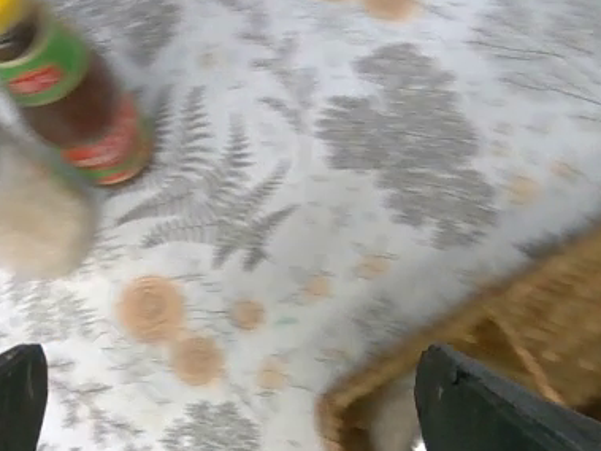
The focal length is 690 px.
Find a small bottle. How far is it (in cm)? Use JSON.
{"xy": [49, 70], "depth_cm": 28.0}
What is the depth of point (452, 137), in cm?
40.4
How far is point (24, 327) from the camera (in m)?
0.414
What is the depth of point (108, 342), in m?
0.407
